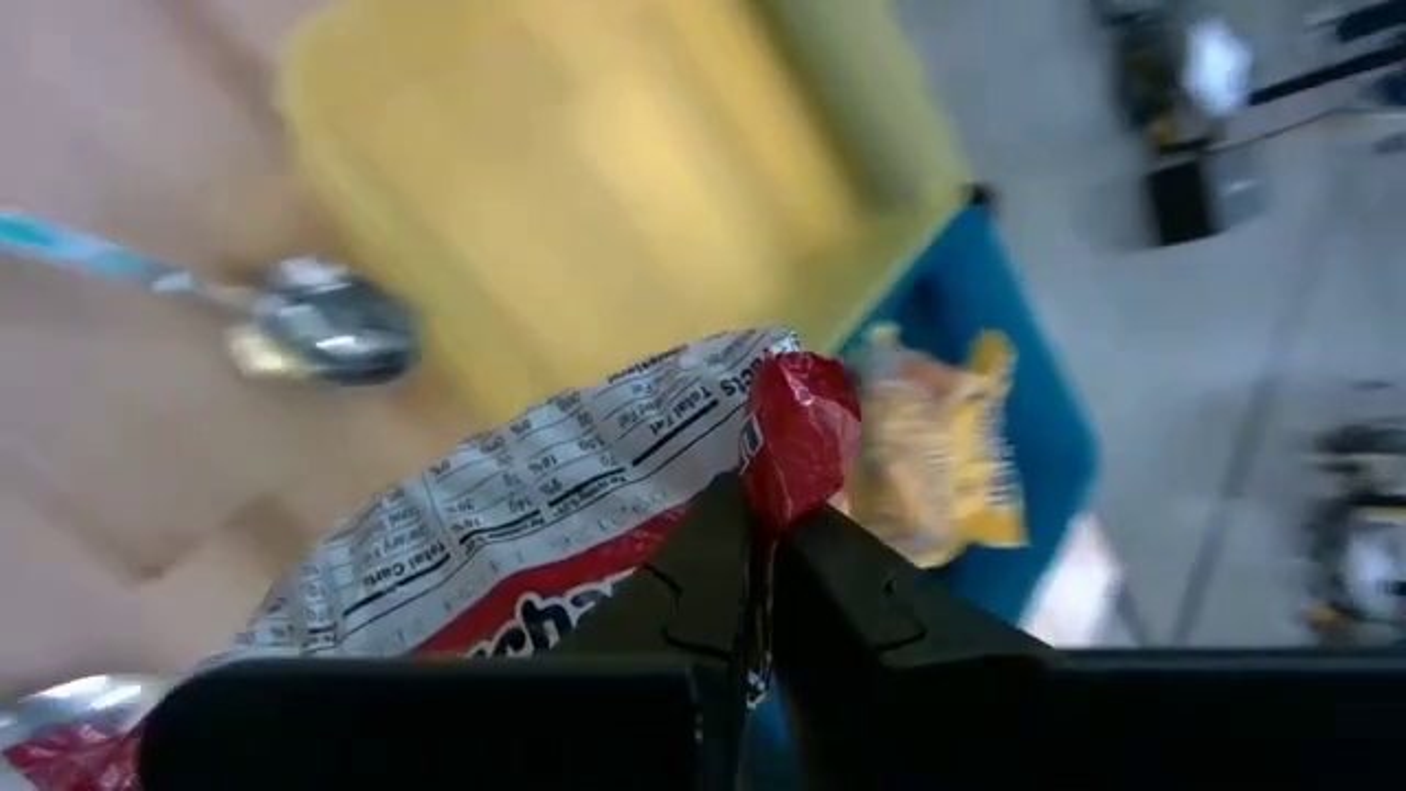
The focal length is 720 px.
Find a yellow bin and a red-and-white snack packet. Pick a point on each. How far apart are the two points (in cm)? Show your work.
Yellow bin: pixel (627, 176), depth: about 31.9 cm
Red-and-white snack packet: pixel (491, 548), depth: about 11.0 cm
Offset across the image: about 11.9 cm
Depth offset = 31.9 - 11.0 = 20.9 cm
Straight-line distance = sqrt(offset across the image^2 + depth offset^2) = sqrt(11.9^2 + 20.9^2) = 24.1 cm
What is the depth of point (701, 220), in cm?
34.2
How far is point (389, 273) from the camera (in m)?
0.246
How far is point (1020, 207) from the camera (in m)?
2.124
